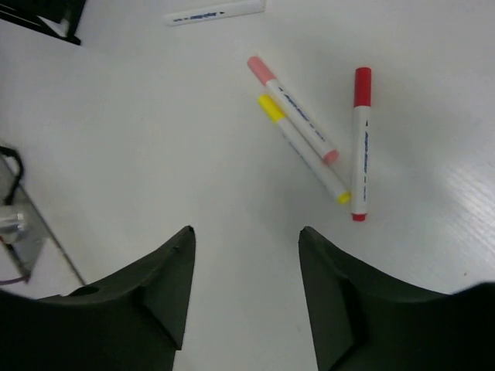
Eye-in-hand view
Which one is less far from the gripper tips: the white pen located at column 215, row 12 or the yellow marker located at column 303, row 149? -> yellow marker
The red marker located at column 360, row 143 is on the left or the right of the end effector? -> right
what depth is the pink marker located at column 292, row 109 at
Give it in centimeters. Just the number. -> 27.0
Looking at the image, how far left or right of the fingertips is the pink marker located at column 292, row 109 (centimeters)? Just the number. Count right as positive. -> 3.9
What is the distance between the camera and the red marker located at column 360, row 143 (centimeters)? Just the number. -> 24.5
